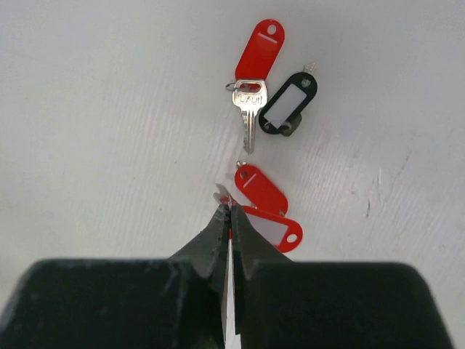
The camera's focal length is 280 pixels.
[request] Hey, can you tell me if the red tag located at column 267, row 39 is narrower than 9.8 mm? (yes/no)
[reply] no
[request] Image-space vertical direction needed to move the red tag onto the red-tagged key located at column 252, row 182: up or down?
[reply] down
